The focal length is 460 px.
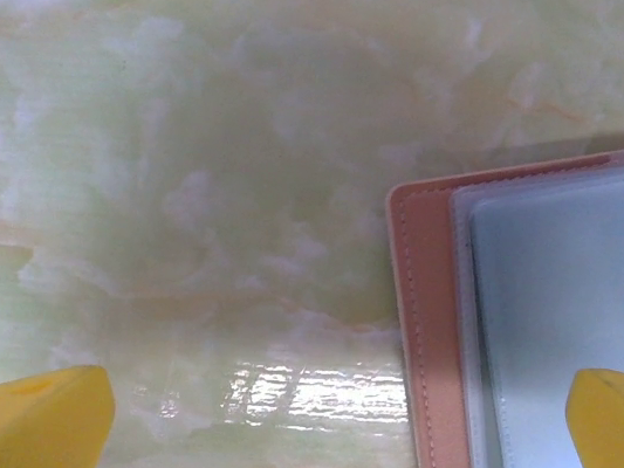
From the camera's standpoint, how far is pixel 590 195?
0.386ft

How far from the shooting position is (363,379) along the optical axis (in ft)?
0.41

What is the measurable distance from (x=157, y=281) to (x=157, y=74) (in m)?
0.05

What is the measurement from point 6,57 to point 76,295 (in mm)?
61

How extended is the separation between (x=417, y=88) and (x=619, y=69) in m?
0.06

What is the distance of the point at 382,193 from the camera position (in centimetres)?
11.9

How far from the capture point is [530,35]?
0.376 ft

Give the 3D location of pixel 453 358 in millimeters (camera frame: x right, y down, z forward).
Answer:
(39, 34, 125)

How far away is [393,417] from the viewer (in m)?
0.13

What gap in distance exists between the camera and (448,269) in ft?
0.40

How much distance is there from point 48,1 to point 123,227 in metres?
0.06

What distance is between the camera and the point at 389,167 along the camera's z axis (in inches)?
4.66

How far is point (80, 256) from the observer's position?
0.394 feet

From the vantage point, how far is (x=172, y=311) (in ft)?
0.40

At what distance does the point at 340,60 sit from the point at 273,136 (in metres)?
0.03

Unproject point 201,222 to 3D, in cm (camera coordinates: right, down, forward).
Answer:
(-2.8, -0.3, 11.9)

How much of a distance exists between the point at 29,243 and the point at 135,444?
0.06 m

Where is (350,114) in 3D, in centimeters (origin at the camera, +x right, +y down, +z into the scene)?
(1.0, -3.1, 11.6)
